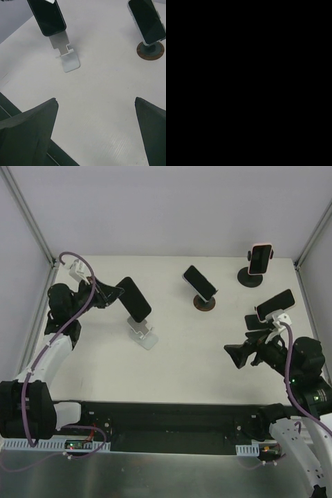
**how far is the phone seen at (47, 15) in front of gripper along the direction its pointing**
Around 12 inches

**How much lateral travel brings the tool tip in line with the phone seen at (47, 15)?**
Left by 6 inches

